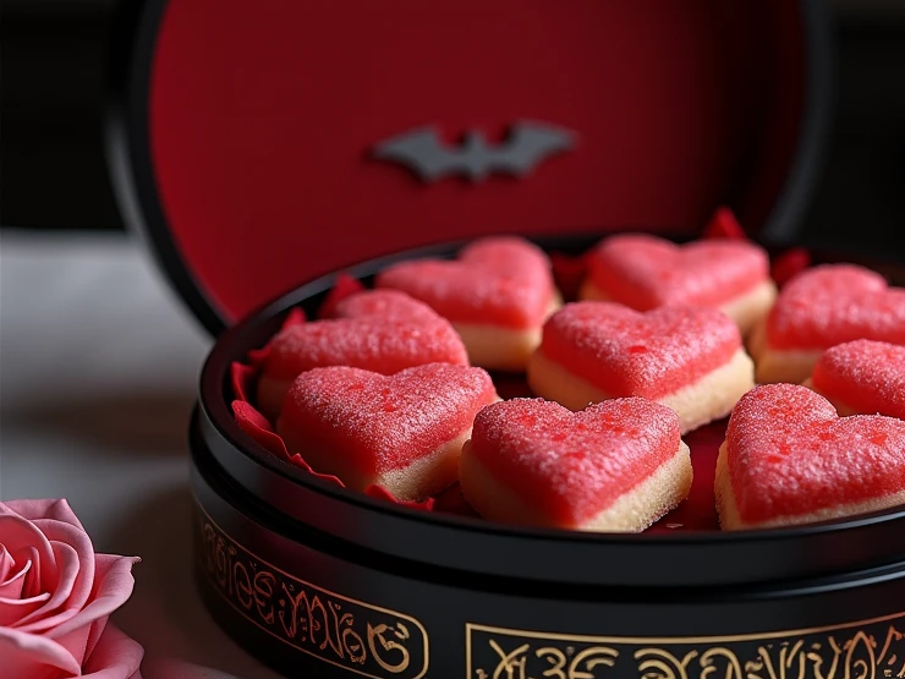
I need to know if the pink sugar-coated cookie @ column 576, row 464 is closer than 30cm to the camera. no
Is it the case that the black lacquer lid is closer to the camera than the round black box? no
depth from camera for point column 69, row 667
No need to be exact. approximately 50cm
